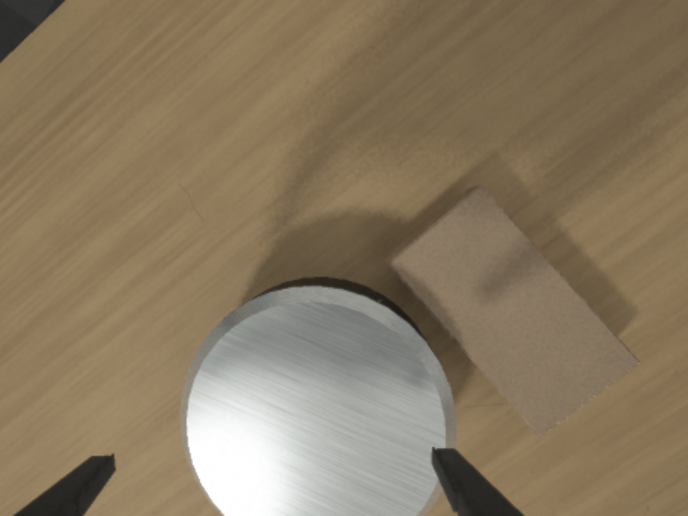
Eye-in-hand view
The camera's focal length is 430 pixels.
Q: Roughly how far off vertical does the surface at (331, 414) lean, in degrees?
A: approx. 90°
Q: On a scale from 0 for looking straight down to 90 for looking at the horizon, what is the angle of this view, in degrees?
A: approx. 4°
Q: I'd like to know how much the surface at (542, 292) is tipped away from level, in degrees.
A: approx. 0°
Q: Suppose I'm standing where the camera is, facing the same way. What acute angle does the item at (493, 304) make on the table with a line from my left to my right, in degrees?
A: approx. 49°
